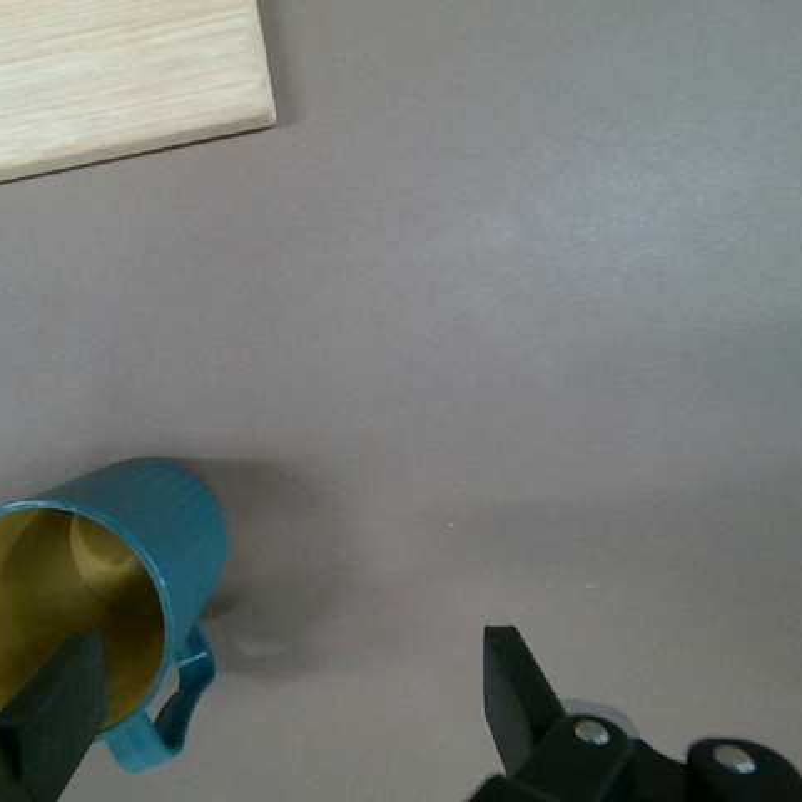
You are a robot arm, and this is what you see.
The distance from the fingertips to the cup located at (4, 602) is 14 centimeters.
